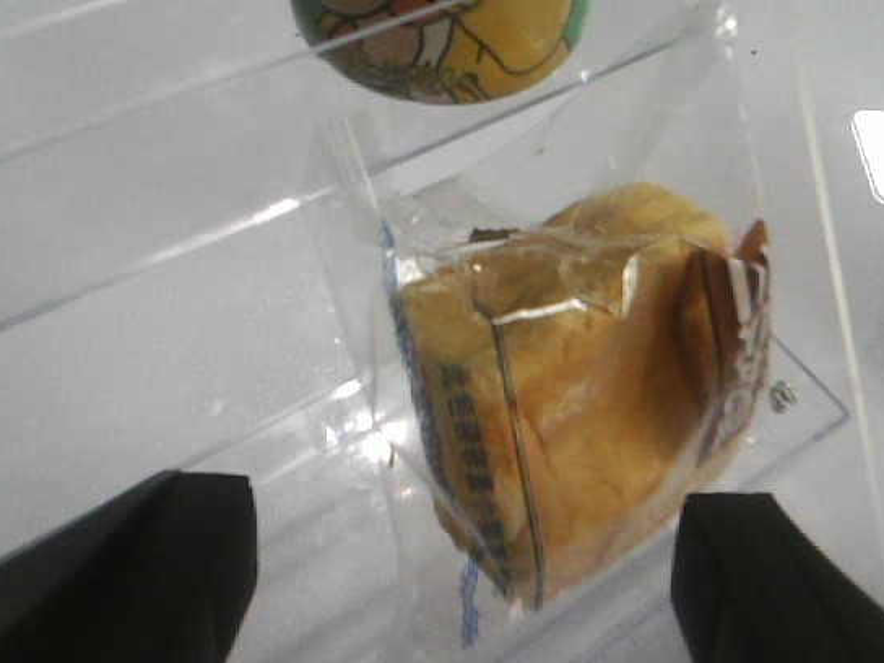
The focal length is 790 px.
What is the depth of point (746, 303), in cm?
16.3
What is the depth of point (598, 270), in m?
0.156
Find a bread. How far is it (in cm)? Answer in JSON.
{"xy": [587, 350], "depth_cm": 15.6}
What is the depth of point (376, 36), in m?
0.156
